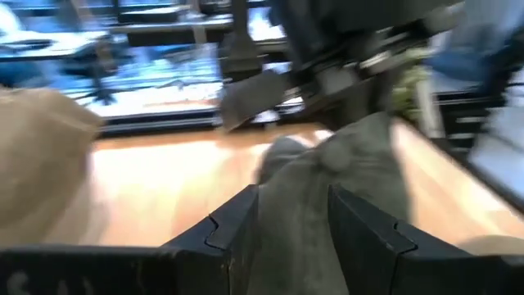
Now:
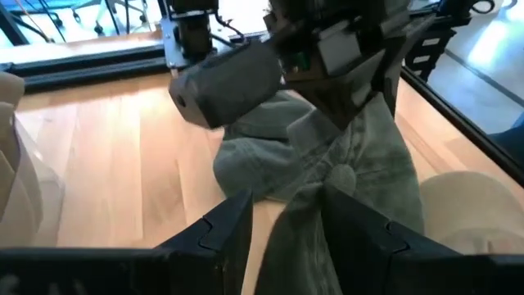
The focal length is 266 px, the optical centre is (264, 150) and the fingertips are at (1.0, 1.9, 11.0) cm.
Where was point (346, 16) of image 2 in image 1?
[340, 55]
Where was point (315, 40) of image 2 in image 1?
[316, 72]
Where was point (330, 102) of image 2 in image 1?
[336, 119]
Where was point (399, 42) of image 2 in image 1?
[384, 74]
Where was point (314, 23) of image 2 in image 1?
[319, 62]
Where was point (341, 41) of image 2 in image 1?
[335, 72]
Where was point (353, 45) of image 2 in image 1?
[346, 76]
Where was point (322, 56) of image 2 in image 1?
[321, 82]
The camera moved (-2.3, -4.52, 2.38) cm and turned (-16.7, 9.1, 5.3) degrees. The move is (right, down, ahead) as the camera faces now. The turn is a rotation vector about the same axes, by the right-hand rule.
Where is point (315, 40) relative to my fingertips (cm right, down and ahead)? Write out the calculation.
In image 1: (316, 72)
Lens distortion: small
Corrected for the turn = (316, 72) rotated by (16.7, -9.1, -5.3) degrees = (265, -24)
Parallax in y = -24 − 40 = -64 px
Pixels from centre = -24 − 150 = -174 px
Depth = (focal length × move down − pixels from centre × move ahead) ÷ parallax = (266 × (-4.52) − (-174) × 2.38) ÷ (-64) = (-1202.32 − (-414.12)) ÷ (-64) = -788.2 ÷ (-64) = 12.3 cm
Right of the camera = (x − centre x) × depth ÷ focal length = (315 − 264) × 12.3 ÷ 266 = 2.4 cm
Down from the camera = (y − centre y) × depth ÷ focal length = (40 − 150) × 12.3 ÷ 266 = -5.1 cm
Offset = (right, down, depth) − fingertips = (2.4, -5.1, 12.3) − (1.0, 1.9, 11.0) = (1.4, -7.0, 1.3) cm
Would closing now pinch that exact spot? no
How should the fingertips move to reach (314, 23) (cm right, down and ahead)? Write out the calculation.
In image 1: (319, 62)
Lens distortion: small
Corrected for the turn = (319, 62) rotated by (16.7, -9.1, -5.3) degrees = (268, -37)
Parallax in y = -37 − 23 = -60 px
Pixels from centre = -37 − 150 = -187 px
Depth = (focal length × move down − pixels from centre × move ahead) ÷ parallax = (266 × (-4.52) − (-187) × 2.38) ÷ (-60) = (-1202.32 − (-445.06)) ÷ (-60) = -757.26 ÷ (-60) = 12.6 cm
Right of the camera = (x − centre x) × depth ÷ focal length = (314 − 264) × 12.6 ÷ 266 = 2.4 cm
Down from the camera = (y − centre y) × depth ÷ focal length = (23 − 150) × 12.6 ÷ 266 = -6.0 cm
Offset = (right, down, depth) − fingertips = (2.4, -6.0, 12.6) − (1.0, 1.9, 11.0) = (1.4, -7.9, 1.6) cm
Would closing now pinch that exact spot? no
